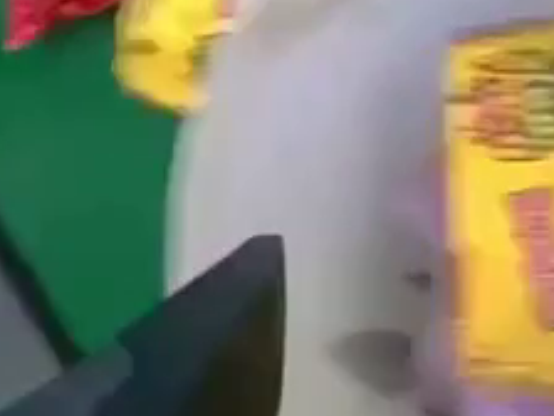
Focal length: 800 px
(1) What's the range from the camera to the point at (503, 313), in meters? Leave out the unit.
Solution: 0.125
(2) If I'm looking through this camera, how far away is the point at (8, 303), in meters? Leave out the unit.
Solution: 0.402
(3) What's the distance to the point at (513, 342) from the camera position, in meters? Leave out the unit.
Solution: 0.124
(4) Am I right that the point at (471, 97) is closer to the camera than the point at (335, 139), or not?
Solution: yes
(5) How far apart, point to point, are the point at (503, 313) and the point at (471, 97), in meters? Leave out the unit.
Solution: 0.040
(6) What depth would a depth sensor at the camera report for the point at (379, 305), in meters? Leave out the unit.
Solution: 0.192
